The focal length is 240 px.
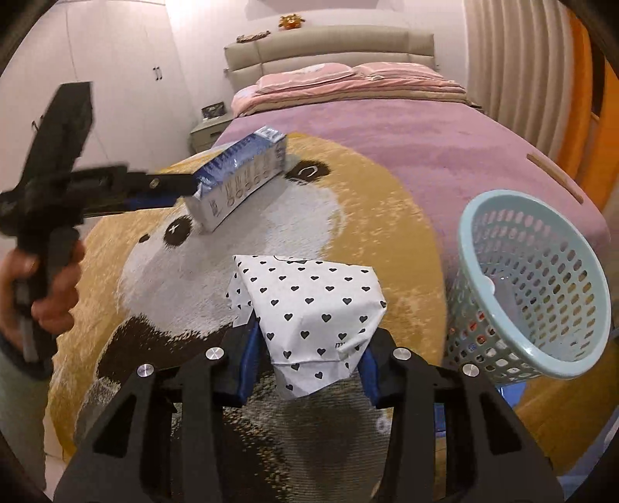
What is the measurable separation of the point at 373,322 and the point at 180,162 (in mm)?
478

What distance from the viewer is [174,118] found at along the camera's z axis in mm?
1569

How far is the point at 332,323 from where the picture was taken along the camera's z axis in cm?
9.1

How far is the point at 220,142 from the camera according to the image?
41.48 inches

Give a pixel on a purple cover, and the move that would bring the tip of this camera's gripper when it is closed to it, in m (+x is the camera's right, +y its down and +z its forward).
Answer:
(425, 132), offset (0.482, -0.533, 0.686)

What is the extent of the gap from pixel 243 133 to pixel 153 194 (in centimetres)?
110.7

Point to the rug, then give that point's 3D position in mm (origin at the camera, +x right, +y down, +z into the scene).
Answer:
(387, 217), at (71, -32, 209)

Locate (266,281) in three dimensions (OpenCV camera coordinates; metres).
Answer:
(-0.020, 0.014, 0.112)

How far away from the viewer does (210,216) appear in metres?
0.22

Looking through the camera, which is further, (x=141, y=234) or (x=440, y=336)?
(x=141, y=234)

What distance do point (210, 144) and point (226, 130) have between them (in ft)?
2.78

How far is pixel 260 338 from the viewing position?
9.5 centimetres

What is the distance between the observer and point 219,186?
0.21m

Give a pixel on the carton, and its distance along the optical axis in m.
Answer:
[239, 174], 0.230 m

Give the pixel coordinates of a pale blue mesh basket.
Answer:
(541, 294)

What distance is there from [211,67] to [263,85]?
0.93m

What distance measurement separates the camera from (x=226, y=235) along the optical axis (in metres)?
0.23

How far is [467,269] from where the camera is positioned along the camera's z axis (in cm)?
18.2

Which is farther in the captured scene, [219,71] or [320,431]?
[219,71]

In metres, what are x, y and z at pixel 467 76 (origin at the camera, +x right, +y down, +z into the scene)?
(1.650, -1.820, 1.543)

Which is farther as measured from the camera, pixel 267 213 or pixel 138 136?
pixel 138 136
